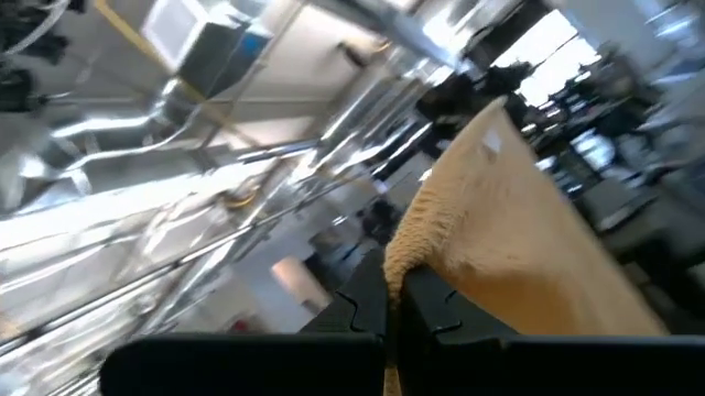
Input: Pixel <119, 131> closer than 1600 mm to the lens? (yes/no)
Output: No
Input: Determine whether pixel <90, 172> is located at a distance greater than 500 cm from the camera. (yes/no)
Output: No
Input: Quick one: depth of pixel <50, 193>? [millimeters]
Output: 2382 mm
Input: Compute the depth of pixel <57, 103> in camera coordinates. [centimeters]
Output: 219.6 cm
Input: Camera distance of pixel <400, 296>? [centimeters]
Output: 8.2 cm
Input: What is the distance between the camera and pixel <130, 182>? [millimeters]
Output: 2755 mm
